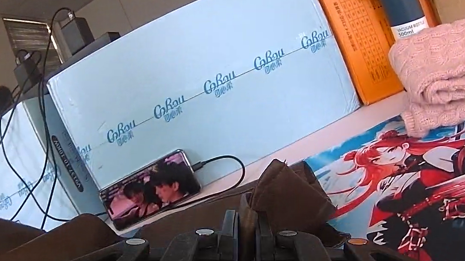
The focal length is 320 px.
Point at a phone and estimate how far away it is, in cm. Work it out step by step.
Location: (164, 182)
Opposite edges: (139, 169), (160, 210)
Apparent size = √((160 − 139)² + (210 − 169)²) = 46 px
True size ≈ 7.2 cm
Depth = focal length × true size ÷ apparent size = 320 × 7.2 ÷ 46 = 50.1 cm
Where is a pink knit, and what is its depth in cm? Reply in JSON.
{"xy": [456, 69], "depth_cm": 25.9}
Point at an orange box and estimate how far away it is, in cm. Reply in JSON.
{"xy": [356, 17], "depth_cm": 48.7}
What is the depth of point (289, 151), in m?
0.488
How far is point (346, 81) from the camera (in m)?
0.514
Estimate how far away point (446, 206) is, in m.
0.198
